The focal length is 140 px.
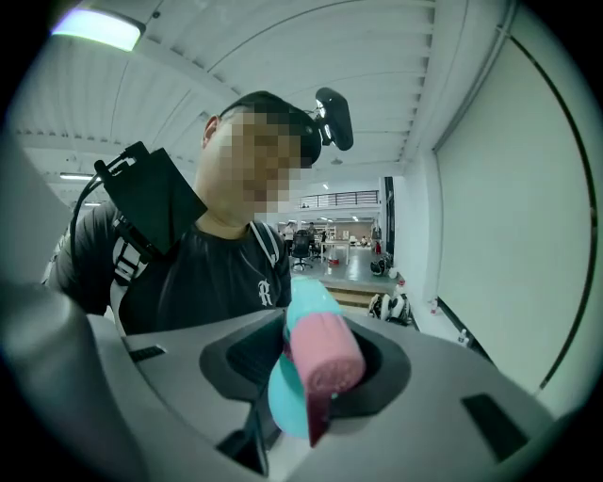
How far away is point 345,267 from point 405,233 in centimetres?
229.1

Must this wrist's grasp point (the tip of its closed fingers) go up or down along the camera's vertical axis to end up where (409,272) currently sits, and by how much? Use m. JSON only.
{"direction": "down", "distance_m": 0.529}

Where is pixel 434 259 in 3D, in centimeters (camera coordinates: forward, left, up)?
(158.5, -183.1, -22.8)

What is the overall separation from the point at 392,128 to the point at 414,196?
1235 mm

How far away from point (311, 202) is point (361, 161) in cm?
392.3

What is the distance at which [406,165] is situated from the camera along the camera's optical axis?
2.335m

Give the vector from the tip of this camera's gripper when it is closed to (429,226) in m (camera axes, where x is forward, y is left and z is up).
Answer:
(1.502, -1.745, 0.288)

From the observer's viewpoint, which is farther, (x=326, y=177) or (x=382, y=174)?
(x=326, y=177)

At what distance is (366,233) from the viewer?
658.2 centimetres

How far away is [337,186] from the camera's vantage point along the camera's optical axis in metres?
6.676

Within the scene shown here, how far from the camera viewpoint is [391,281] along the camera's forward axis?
3295 millimetres

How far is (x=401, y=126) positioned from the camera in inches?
58.12

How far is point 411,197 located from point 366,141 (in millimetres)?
1342

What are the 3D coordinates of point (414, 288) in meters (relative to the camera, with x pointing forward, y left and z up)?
(2.061, -1.905, -0.793)

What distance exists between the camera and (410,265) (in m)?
2.400

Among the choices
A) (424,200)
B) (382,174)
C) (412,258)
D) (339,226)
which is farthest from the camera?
(339,226)

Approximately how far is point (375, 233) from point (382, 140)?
4.858 meters

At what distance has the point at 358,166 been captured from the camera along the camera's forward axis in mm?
2929

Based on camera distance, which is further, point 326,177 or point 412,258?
point 326,177

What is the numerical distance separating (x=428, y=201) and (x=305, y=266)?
13.178ft

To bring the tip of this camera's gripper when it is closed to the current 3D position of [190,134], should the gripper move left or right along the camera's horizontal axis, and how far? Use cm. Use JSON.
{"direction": "left", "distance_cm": 155.2}

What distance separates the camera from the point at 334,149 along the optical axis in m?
2.328

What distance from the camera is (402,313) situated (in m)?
1.833

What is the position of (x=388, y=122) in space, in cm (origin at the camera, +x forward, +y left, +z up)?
(146.9, -118.0, 169.8)

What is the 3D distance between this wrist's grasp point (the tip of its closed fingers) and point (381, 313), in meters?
2.482

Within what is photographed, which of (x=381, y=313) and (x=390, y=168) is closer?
(x=381, y=313)

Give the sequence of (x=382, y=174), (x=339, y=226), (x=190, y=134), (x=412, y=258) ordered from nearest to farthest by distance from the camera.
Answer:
(x=190, y=134) < (x=412, y=258) < (x=382, y=174) < (x=339, y=226)
